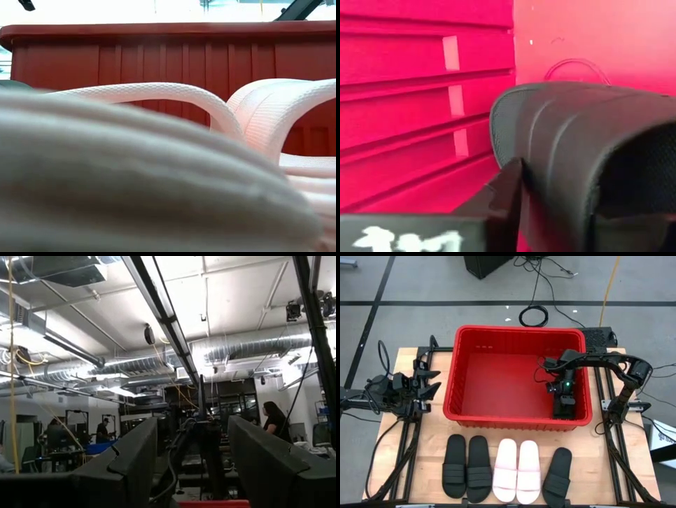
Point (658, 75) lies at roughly twelve centimetres from the camera.
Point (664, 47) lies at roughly eleven centimetres from the camera.
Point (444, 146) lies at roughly fourteen centimetres from the camera.
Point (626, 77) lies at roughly thirteen centimetres from the camera.
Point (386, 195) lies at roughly twelve centimetres from the camera.
